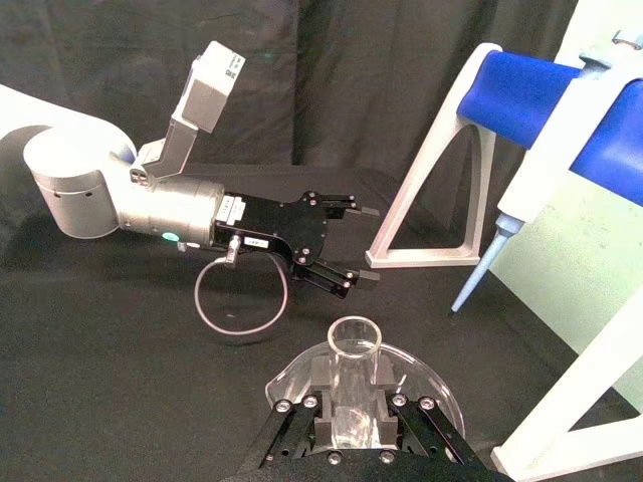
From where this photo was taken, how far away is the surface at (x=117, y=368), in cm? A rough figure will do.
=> 34 cm
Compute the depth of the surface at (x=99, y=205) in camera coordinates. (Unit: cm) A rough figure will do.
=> 33 cm
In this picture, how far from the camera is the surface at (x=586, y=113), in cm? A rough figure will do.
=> 27 cm
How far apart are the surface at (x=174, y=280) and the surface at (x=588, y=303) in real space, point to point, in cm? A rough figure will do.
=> 73 cm
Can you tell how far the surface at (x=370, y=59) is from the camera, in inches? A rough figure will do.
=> 29 in
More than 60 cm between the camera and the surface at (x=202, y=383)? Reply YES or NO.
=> NO
